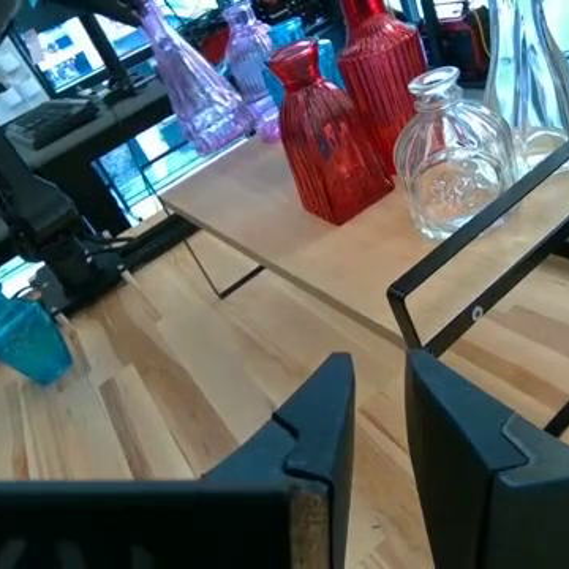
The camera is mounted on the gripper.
* **the red vase seen at (342, 176) long side (centimeters):** 11.2
